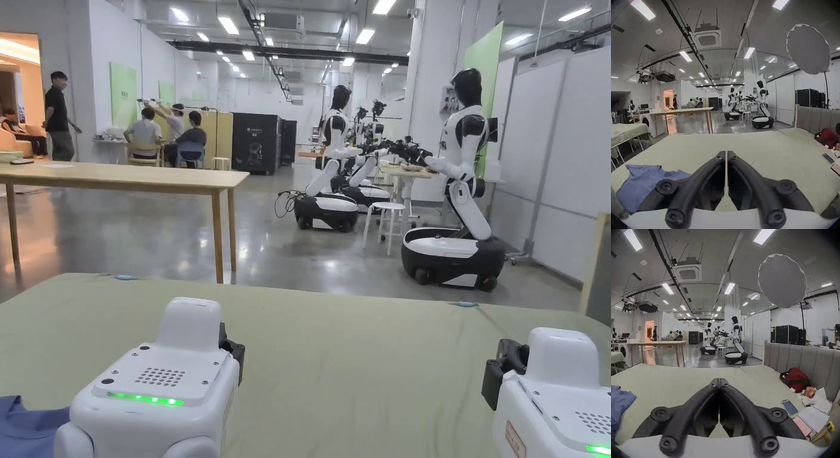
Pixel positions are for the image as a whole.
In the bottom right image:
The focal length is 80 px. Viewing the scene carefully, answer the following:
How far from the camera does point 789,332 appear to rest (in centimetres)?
320.6

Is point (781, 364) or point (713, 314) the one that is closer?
point (781, 364)

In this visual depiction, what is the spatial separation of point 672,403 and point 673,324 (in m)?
8.41

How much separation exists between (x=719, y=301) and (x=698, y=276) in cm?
460.2

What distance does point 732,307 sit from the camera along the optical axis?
5.98 m

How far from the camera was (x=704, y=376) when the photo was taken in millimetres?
838

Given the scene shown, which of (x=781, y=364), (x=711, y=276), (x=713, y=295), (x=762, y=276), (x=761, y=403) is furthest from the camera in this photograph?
(x=713, y=295)

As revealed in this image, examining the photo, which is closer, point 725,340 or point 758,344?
point 758,344

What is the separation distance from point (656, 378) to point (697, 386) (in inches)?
17.88

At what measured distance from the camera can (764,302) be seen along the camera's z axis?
7.57m

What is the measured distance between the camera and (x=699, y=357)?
344.7cm

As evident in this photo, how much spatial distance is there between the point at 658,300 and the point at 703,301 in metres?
4.52

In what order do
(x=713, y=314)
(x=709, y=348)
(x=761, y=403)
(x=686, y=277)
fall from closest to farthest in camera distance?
(x=761, y=403)
(x=686, y=277)
(x=709, y=348)
(x=713, y=314)

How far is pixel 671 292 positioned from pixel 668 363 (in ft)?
12.58

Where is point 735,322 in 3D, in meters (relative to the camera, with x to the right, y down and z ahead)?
(0.325, -0.677, 2.683)

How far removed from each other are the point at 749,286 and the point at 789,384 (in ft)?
23.67

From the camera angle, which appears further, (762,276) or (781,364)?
(762,276)

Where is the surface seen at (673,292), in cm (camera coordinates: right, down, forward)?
(-288.3, -289.0, 357.7)

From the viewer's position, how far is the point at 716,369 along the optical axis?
107.3 centimetres

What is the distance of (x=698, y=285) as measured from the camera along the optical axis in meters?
5.38

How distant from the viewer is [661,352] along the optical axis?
4025mm

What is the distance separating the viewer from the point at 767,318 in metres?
2.57

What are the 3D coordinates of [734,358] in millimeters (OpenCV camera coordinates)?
(276, 444, 2535)
